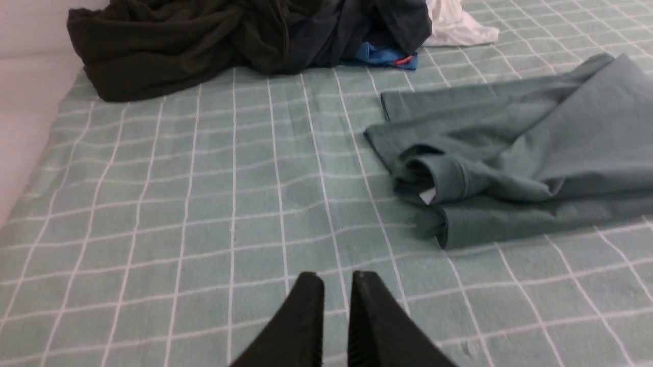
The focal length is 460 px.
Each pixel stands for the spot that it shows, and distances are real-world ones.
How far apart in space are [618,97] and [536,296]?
26.4 cm

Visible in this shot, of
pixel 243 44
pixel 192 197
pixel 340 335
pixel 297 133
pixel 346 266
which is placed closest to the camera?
pixel 340 335

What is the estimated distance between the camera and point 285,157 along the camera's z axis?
51.7 cm

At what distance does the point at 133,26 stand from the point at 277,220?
339 millimetres

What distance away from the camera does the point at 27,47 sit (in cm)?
78.7

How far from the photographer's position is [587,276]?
0.38 m

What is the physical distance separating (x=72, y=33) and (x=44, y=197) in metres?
0.25

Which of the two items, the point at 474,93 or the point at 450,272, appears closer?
the point at 450,272

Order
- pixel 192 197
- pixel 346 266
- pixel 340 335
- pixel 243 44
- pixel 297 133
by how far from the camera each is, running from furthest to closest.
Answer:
1. pixel 243 44
2. pixel 297 133
3. pixel 192 197
4. pixel 346 266
5. pixel 340 335

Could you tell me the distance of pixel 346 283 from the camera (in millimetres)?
388

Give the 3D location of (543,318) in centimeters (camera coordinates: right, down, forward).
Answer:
(16.4, 9.9, 35.4)

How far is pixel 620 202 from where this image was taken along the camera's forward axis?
42.0cm

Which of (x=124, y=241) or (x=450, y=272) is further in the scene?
(x=124, y=241)

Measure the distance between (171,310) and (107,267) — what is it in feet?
0.28

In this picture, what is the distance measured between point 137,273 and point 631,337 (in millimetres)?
400

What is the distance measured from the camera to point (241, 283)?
39.5 centimetres

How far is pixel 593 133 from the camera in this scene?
465 mm

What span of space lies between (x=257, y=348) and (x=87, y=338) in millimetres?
348

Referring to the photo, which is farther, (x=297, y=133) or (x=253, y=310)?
(x=297, y=133)

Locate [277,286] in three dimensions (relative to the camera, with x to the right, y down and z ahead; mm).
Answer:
(-44, 82, 390)

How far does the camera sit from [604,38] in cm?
68.0

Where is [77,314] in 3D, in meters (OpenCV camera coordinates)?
(-0.207, 0.104, 0.382)

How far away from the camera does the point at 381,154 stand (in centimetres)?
50.7
